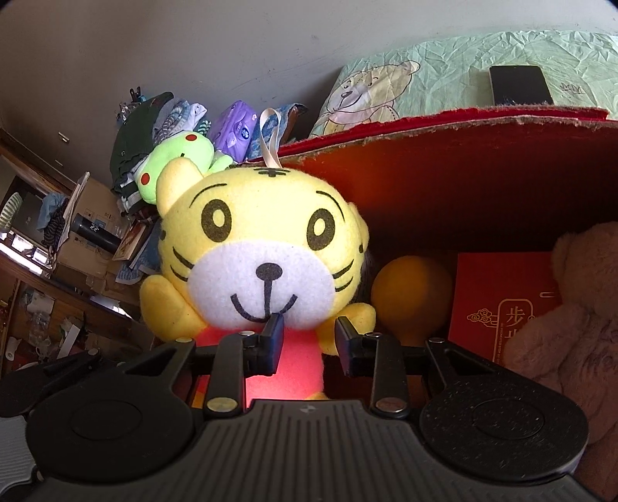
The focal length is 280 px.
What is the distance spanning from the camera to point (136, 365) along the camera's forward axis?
0.228ft

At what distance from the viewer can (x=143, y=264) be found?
21.67 inches

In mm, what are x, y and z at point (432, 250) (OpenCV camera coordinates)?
(87, 0, 191)

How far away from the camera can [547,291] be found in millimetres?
119

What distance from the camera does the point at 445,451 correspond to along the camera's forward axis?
0.040 meters

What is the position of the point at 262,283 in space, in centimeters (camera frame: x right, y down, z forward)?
(-2.2, 1.5, 13.3)

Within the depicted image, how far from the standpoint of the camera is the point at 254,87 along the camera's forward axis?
1.975 ft

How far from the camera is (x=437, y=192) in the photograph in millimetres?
146

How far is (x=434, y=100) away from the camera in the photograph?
0.298 meters

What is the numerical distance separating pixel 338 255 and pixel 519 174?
0.102 metres

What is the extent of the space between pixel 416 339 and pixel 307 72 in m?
0.567

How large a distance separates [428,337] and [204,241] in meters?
0.139

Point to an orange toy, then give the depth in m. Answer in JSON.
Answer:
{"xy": [411, 297], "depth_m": 0.159}

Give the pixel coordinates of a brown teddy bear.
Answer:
[572,328]

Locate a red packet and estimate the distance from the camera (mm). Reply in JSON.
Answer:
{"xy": [502, 305], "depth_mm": 134}

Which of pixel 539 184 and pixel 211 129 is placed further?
pixel 211 129

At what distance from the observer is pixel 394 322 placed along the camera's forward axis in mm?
168

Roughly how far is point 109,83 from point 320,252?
98.8 cm

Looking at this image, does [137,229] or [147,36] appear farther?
[137,229]

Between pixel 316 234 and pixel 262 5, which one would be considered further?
pixel 262 5
